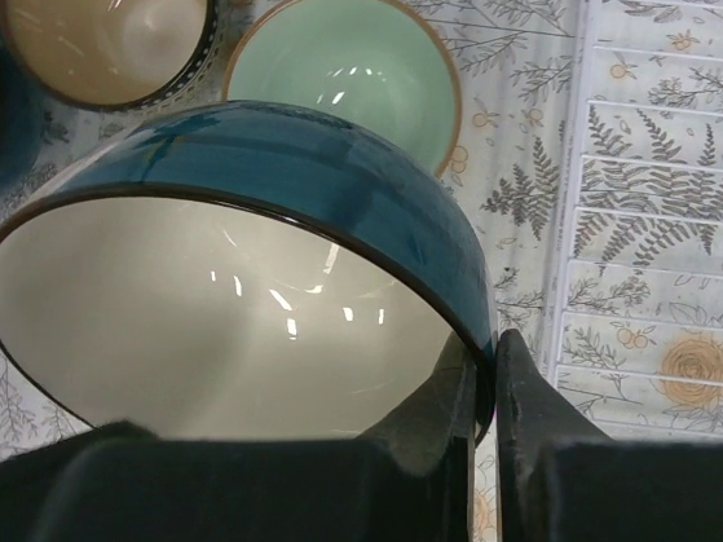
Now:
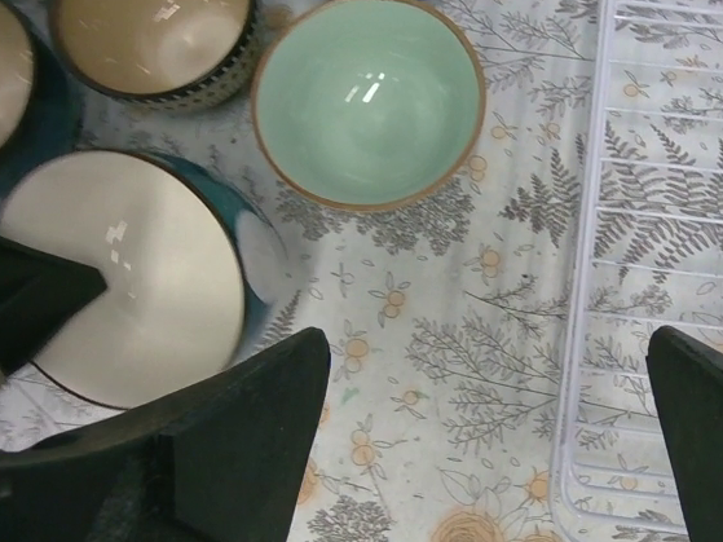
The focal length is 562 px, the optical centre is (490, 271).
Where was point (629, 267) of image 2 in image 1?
[607, 266]
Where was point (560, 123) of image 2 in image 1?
[543, 109]
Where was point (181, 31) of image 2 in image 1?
[140, 15]
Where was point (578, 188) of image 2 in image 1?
[560, 180]
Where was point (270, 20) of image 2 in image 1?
out of view
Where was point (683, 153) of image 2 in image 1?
[669, 140]
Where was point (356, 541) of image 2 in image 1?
hidden
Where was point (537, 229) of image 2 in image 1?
[519, 222]
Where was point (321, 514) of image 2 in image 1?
hidden
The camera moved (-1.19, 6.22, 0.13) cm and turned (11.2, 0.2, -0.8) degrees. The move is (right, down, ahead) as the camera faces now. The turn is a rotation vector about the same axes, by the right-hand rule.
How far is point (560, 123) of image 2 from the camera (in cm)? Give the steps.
In image 1: (543, 109)
Lens distortion: small
Without the rotation = (543, 109) rotated by (-11.2, -0.2, 0.8) degrees = (541, 224)
Disparity in y = 224 - 123 = 101 px
Pixels from centre = 224 - 271 = -47 px
Depth = (focal length * move down - pixels from centre * move ahead) / disparity = (562 * 6.22 - (-47) * 0.13) / 101 = (3495.64 - (-6.11)) / 101 = 3501.75 / 101 = 34.7 cm
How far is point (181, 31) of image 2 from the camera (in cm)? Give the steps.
In image 1: (140, 15)
Lens distortion: small
Without the rotation = (140, 15) rotated by (-11.2, -0.2, 0.8) degrees = (163, 133)
Disparity in y = 133 - 31 = 102 px
Pixels from centre = 133 - 271 = -138 px
Depth = (focal length * move down - pixels from centre * move ahead) / disparity = (562 * 6.22 - (-138) * 0.13) / 102 = (3495.64 - (-17.94)) / 102 = 3513.58 / 102 = 34.4 cm
